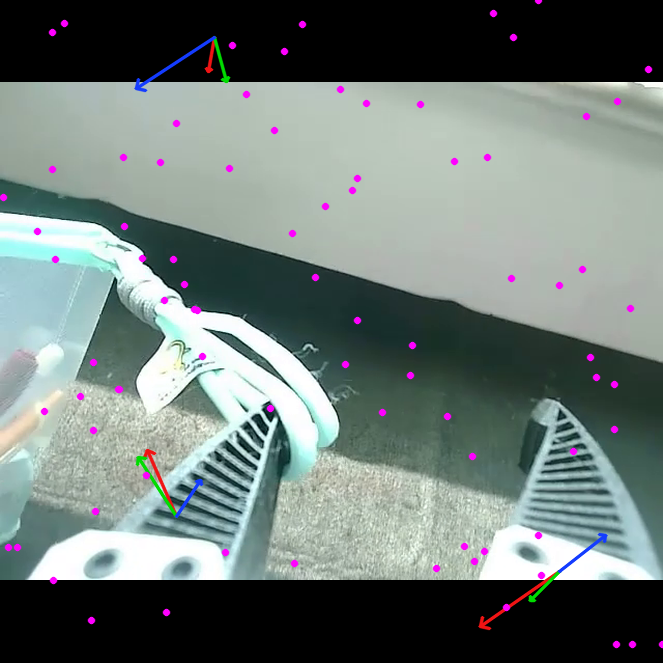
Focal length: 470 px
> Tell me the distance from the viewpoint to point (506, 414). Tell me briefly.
Looking through the camera, point (506, 414) is about 458 mm away.
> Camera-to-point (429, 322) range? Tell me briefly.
The z-distance from the camera to point (429, 322) is 520 mm.
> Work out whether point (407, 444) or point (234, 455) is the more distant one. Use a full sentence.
Between point (407, 444) and point (234, 455), the one lying at greater depth is point (407, 444).
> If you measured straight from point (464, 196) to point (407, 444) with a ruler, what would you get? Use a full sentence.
Measured point to point, point (464, 196) and point (407, 444) are 226 mm apart.
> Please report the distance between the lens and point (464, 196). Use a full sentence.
In this image, the depth of point (464, 196) is roughly 411 mm.
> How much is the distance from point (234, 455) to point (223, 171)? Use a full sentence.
In the real scene, point (234, 455) and point (223, 171) are separated by 382 mm, point to point.
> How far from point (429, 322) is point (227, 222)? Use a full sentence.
The real-world distance between point (227, 222) and point (429, 322) is approximately 242 mm.
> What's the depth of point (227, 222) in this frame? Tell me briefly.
From the lens, point (227, 222) is about 489 mm away.
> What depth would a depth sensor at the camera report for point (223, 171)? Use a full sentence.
The distance from the camera to point (223, 171) comes out to 437 mm.
